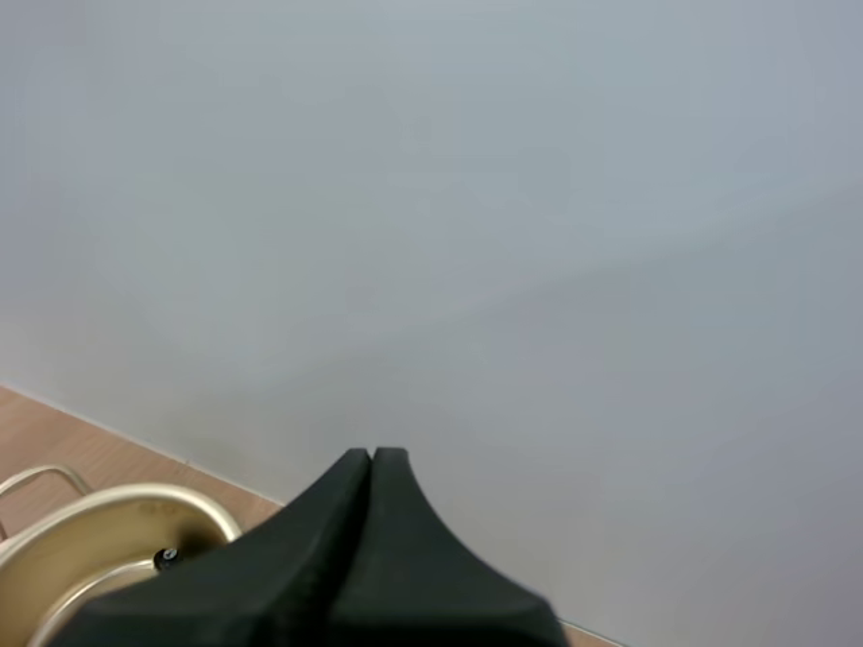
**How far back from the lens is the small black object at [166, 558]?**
32.5cm

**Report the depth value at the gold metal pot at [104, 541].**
33.2cm

